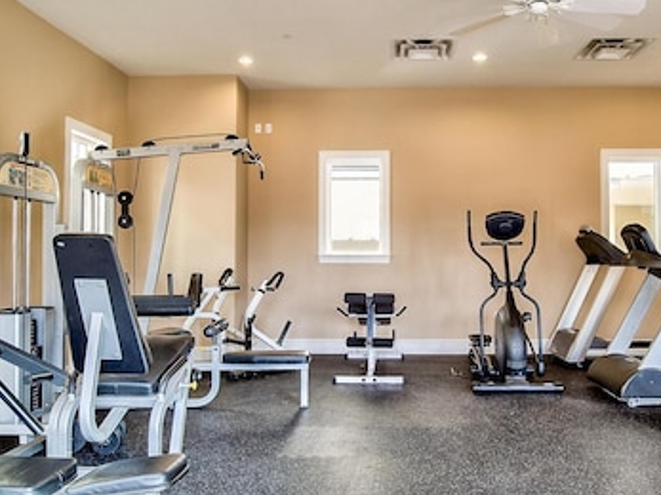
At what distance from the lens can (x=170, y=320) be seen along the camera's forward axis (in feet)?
21.5

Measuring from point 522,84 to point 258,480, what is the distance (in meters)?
5.05

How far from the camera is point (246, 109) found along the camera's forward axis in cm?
650

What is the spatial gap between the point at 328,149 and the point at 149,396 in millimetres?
4253

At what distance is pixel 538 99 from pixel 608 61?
1.01 metres

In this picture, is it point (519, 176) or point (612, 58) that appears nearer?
point (612, 58)

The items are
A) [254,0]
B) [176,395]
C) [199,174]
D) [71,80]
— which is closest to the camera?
[176,395]

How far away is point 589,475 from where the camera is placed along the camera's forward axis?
2887 millimetres

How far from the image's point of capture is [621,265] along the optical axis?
17.1 feet

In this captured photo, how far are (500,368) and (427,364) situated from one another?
1078mm

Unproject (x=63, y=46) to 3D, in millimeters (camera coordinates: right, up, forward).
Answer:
(-2186, 1668, 4965)

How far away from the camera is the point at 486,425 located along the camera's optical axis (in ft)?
12.4

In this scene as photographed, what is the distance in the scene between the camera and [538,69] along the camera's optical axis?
567 cm

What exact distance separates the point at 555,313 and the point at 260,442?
13.2 ft

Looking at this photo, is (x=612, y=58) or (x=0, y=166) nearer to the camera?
(x=0, y=166)

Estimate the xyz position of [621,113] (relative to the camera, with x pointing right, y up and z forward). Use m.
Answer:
(3.25, 1.49, 6.19)

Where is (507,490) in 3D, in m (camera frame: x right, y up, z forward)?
(0.84, -1.14, 2.74)

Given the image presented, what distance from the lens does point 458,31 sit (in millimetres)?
4317

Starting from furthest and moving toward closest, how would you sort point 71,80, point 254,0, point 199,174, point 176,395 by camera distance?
point 199,174 > point 71,80 > point 254,0 > point 176,395

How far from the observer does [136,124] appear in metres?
6.16

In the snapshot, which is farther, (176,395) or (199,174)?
(199,174)

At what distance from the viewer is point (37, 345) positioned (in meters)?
3.43

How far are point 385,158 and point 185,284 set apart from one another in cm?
250
